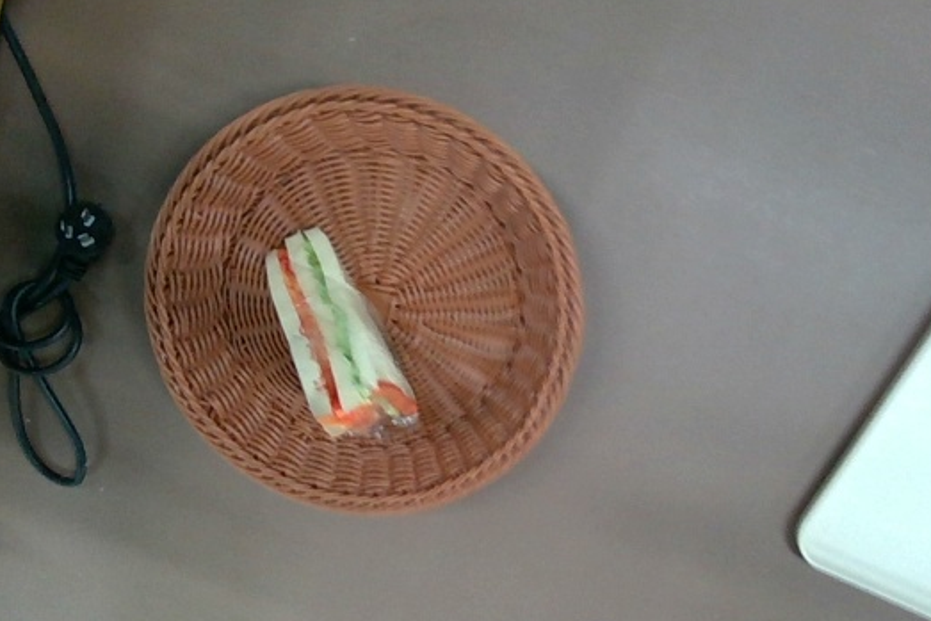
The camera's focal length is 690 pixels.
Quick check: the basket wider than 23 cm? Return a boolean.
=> True
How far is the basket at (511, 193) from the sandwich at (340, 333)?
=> ~14.3 cm.
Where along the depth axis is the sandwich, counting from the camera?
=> ~42.5 cm.
